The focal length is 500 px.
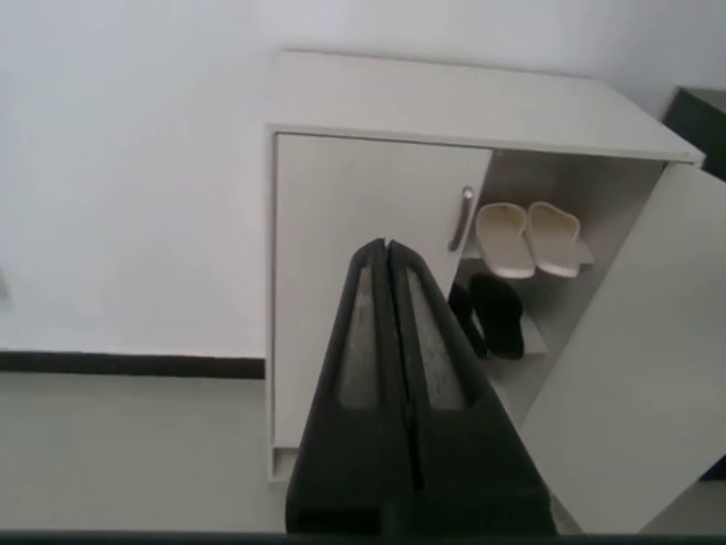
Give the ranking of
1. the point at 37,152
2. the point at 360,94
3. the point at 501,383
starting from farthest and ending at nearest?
the point at 501,383 → the point at 37,152 → the point at 360,94

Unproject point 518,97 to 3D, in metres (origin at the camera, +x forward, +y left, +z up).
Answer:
(0.620, -0.191, 0.216)

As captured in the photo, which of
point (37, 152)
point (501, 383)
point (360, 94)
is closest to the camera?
point (360, 94)

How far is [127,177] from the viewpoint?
30.30 inches

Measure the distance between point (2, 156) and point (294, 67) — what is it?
484mm

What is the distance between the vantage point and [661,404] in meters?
0.627

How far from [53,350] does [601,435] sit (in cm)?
101.6

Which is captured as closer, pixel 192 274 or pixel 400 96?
pixel 400 96

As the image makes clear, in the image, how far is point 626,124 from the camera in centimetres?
59.4

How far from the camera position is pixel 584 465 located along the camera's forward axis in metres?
0.762

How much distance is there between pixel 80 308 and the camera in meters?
0.924

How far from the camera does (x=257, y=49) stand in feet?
2.205

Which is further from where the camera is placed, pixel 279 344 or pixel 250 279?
pixel 250 279

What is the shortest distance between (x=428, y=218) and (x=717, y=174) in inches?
17.07

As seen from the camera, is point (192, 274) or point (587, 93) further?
point (192, 274)

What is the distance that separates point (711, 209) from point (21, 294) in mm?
1071

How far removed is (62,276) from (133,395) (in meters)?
0.290

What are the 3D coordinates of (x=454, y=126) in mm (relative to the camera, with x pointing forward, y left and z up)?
(513, -93, 150)

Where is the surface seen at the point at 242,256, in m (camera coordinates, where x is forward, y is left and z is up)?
(0.882, 0.216, 0.029)

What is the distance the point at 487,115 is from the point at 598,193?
0.261 meters

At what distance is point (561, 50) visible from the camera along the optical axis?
27.93 inches

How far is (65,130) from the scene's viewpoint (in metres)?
0.716

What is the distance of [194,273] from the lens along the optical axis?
894 mm
